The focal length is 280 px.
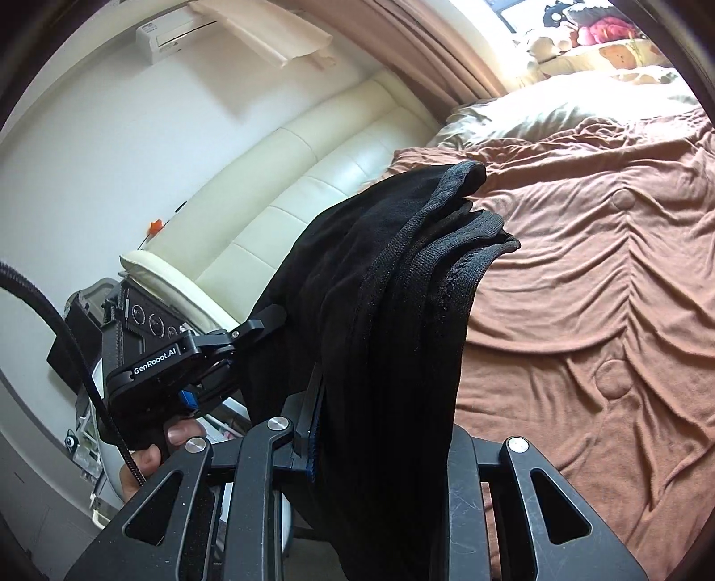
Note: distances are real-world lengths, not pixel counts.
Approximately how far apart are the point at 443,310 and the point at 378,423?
0.129 feet

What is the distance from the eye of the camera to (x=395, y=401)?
0.263 feet

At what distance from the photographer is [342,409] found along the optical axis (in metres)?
0.085

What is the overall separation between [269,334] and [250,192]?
101.9cm

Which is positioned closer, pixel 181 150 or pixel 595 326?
pixel 595 326

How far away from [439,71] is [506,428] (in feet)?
5.323

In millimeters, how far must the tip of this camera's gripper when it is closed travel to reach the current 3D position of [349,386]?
47

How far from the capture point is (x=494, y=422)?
0.275m

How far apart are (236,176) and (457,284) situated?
3.764 feet

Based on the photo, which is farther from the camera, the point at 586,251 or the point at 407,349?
the point at 586,251

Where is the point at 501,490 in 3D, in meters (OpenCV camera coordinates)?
(0.041, 0.052, 0.061)

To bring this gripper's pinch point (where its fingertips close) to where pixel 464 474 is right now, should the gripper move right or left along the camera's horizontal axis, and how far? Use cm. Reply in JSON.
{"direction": "right", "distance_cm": 2.6}

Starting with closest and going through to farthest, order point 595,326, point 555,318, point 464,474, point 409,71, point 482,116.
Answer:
1. point 464,474
2. point 595,326
3. point 555,318
4. point 482,116
5. point 409,71

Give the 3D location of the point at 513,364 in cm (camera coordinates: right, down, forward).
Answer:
(19.1, 6.8, 31.1)

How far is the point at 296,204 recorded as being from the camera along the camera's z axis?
103.3 centimetres

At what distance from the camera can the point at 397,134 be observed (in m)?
1.296

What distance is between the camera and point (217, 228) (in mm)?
934

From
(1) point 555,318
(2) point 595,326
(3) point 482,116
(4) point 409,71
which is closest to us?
(2) point 595,326

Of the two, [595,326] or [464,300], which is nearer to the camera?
[464,300]

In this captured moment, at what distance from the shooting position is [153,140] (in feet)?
2.775

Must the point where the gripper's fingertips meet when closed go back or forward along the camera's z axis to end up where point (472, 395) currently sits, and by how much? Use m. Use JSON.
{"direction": "forward", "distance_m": 0.194}

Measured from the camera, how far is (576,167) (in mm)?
412

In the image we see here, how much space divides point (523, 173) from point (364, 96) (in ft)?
3.890

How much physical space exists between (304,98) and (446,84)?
2.503 ft

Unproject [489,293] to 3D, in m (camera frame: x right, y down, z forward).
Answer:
(0.214, -0.025, 0.433)

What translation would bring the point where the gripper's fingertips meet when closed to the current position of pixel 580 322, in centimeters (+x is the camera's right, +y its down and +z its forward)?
(27.2, -1.9, 14.1)

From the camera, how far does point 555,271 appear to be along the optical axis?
355mm
